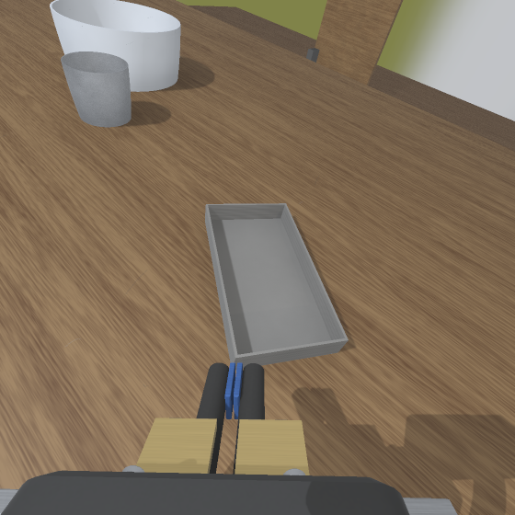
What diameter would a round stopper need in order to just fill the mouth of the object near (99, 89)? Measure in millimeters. ~65 millimetres
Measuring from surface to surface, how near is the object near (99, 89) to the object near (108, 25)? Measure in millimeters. ~46 millimetres
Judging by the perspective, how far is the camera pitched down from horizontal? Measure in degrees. ~47 degrees
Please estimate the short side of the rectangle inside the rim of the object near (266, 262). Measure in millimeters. ~74 millimetres
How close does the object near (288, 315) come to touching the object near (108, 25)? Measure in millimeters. ~291 millimetres
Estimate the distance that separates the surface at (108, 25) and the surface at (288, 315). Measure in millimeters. ~578 millimetres
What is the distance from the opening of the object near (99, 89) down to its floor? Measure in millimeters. ~53 millimetres
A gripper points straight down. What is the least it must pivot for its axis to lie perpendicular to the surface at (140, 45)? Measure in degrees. ~88 degrees
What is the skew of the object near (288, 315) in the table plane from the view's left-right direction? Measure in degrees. ~76 degrees
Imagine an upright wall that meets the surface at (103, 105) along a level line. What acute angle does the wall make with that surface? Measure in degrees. ~5 degrees
